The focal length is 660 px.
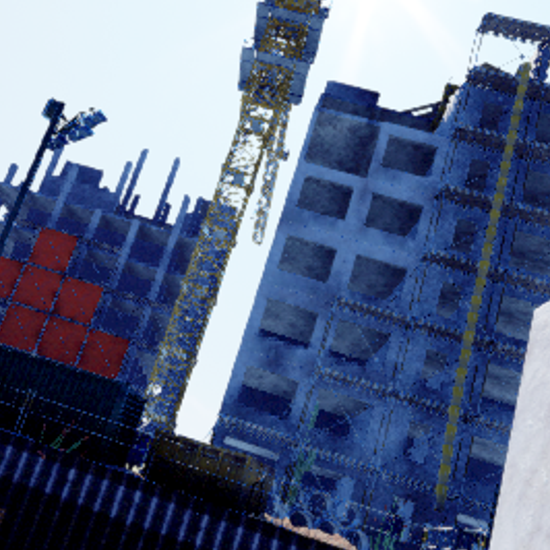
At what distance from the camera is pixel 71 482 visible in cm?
1797

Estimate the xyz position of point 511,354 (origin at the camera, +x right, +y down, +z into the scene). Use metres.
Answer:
(11.98, 4.27, 36.79)

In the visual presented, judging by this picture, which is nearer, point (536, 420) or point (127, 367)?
point (536, 420)

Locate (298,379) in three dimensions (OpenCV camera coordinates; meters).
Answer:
(1.07, 5.66, 35.81)

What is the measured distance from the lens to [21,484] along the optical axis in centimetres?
1789

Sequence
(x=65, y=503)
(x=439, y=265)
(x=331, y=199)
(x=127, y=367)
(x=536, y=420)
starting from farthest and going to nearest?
1. (x=127, y=367)
2. (x=331, y=199)
3. (x=439, y=265)
4. (x=65, y=503)
5. (x=536, y=420)

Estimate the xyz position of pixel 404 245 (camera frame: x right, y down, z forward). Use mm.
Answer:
(6965, -1572, 39142)

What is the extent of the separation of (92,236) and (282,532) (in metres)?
49.8

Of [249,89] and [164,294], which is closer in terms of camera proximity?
[249,89]

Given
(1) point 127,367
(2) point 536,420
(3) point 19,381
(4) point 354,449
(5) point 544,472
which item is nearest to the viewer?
(5) point 544,472

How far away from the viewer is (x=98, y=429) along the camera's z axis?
64.3 feet

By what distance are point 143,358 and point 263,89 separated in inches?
1060

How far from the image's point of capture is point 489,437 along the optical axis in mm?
35848

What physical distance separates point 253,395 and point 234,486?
23904 millimetres

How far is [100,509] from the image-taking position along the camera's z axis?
17.9m

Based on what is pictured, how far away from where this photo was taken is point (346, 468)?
34.5m

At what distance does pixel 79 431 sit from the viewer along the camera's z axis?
64.3ft

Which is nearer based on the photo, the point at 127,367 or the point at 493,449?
the point at 493,449

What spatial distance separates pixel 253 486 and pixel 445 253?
2309cm

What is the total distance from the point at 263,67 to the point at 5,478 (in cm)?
4530

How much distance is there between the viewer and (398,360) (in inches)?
1446

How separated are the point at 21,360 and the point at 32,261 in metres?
41.6

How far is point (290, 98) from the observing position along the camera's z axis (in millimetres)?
59049
